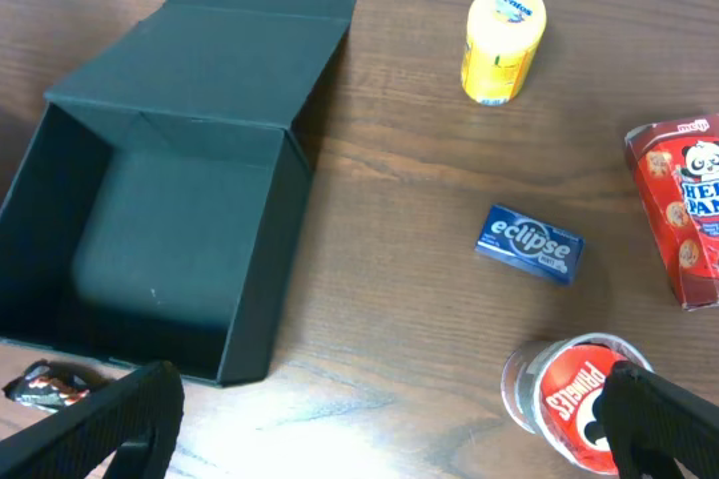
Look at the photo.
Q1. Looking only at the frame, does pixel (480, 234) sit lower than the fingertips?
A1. No.

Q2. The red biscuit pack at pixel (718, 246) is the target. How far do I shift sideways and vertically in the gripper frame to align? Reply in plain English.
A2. The gripper should go 23.2 cm right and 6.2 cm down.

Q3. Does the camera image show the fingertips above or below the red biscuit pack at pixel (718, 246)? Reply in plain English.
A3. In the camera image, the fingertips are below the red biscuit pack at pixel (718, 246).

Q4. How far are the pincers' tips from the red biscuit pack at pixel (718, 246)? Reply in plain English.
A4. 31.6 cm in a straight line.

